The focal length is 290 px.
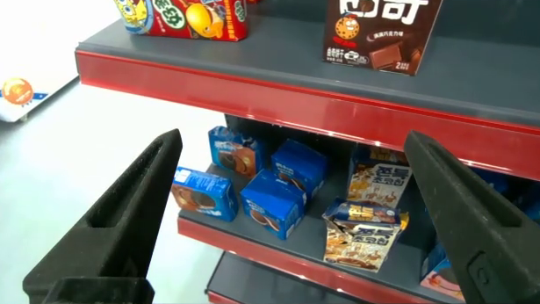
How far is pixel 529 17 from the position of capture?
0.324 metres

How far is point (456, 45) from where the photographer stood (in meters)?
0.291

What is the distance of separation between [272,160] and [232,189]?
0.346 ft

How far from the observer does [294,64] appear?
27.9 cm

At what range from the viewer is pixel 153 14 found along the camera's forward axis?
31.8 centimetres

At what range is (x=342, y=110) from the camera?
0.834 feet

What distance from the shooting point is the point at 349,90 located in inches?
9.96

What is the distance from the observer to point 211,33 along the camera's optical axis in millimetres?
320

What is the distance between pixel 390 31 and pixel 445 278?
1.344 feet

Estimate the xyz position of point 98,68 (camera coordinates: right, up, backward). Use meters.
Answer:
(-0.199, 0.098, -0.335)

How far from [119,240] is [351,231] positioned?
0.413m

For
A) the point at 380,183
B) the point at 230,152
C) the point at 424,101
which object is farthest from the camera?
the point at 230,152

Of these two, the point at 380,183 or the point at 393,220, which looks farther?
the point at 380,183

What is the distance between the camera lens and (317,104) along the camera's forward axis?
0.855ft

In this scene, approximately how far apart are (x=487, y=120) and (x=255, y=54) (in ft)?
0.698

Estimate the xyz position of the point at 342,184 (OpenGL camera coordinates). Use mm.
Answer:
(161, -71, -639)

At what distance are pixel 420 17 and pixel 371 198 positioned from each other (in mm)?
408

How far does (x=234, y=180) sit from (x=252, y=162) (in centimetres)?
7.1

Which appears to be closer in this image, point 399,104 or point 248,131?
point 399,104

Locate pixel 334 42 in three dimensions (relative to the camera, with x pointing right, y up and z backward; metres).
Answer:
(0.059, 0.101, -0.265)

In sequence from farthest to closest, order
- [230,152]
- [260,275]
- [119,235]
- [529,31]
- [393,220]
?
[260,275] > [230,152] > [393,220] > [529,31] > [119,235]

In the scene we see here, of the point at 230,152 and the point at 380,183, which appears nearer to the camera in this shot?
the point at 380,183

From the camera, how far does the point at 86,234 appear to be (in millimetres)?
77
